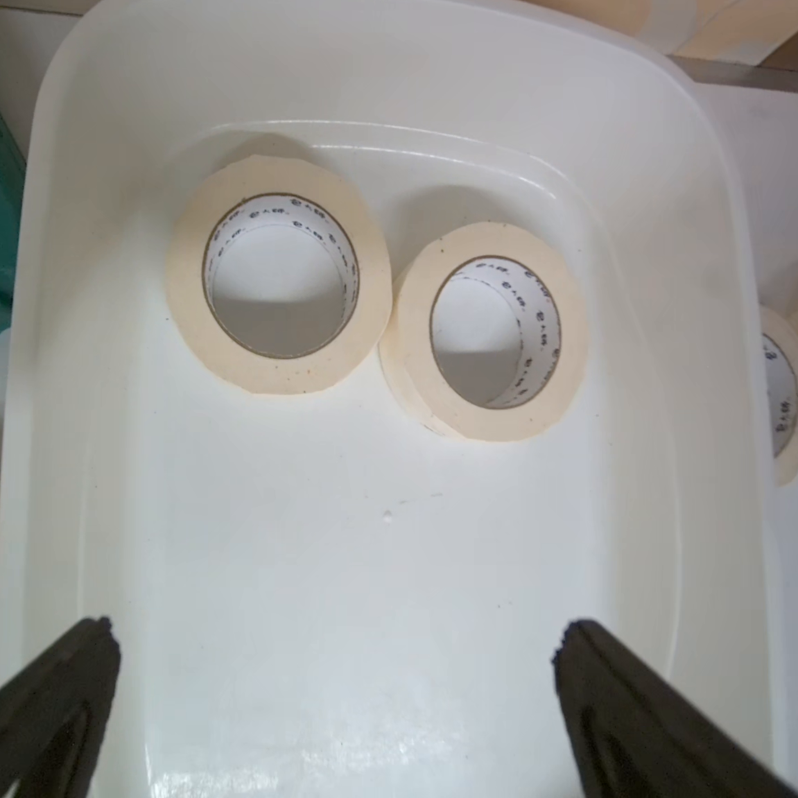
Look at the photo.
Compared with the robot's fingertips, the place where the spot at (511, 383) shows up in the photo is higher.
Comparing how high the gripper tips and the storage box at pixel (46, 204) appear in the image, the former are lower.
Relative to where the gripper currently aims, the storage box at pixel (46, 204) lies 11 centimeters left and 7 centimeters up.
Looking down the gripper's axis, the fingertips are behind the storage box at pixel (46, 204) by 12 centimeters.
